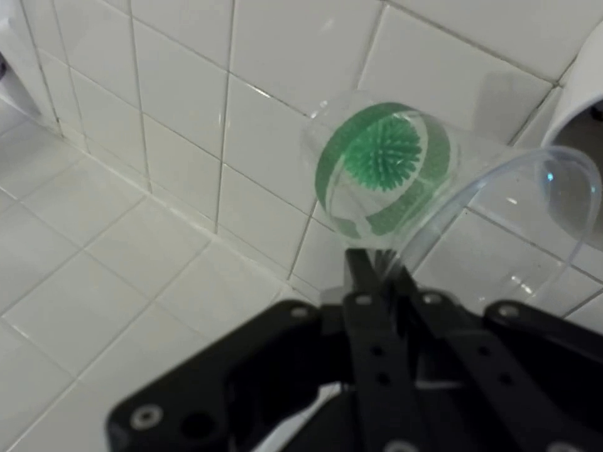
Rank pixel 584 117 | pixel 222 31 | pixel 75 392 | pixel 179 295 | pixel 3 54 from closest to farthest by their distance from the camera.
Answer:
pixel 584 117 → pixel 222 31 → pixel 75 392 → pixel 179 295 → pixel 3 54

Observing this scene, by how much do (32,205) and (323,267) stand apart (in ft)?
1.270

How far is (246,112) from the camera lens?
42.6cm

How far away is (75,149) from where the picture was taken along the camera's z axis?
66.2 centimetres

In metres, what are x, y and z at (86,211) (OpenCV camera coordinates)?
(-0.283, -0.019, 0.600)

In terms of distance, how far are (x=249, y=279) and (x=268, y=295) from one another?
3.3 cm

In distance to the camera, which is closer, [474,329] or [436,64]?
[474,329]

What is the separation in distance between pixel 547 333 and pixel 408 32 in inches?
9.41

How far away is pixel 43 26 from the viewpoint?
20.18 inches

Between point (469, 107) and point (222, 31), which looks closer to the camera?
point (469, 107)

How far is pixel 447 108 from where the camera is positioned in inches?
12.48

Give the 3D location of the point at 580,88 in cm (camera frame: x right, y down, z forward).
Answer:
(11.2, -5.5, 18.7)

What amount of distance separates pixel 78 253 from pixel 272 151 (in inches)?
11.54

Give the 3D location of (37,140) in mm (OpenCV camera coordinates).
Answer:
(-382, -124, 659)

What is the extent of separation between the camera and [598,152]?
0.244 m

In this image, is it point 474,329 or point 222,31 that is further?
point 222,31

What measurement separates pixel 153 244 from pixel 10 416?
23.7 centimetres

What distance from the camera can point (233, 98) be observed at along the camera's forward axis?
422 mm

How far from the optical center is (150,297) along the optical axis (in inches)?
21.37

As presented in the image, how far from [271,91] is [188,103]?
0.112 m

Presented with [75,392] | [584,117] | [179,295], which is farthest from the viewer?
[179,295]

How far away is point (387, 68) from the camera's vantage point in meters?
0.321

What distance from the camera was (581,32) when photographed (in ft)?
0.812
